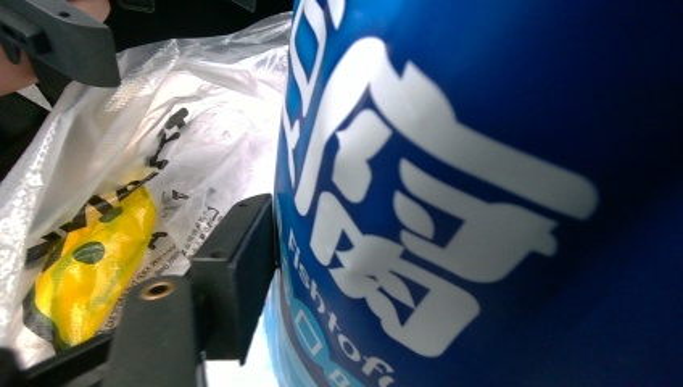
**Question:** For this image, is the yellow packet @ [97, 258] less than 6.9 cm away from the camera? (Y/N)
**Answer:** N

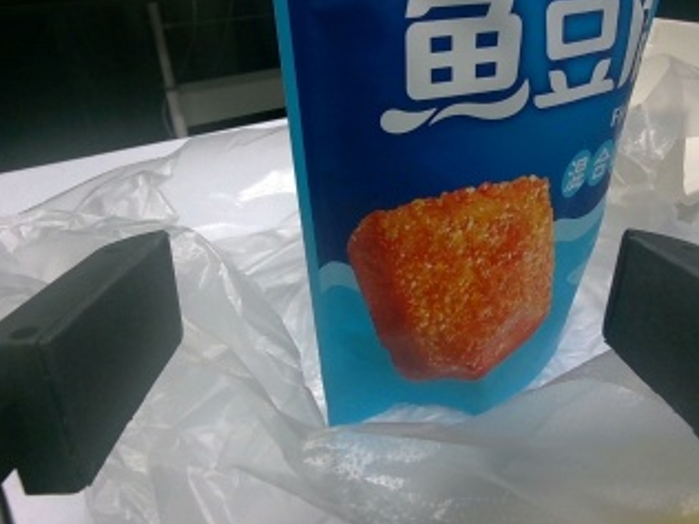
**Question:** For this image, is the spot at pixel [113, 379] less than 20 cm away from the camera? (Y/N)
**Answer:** Y

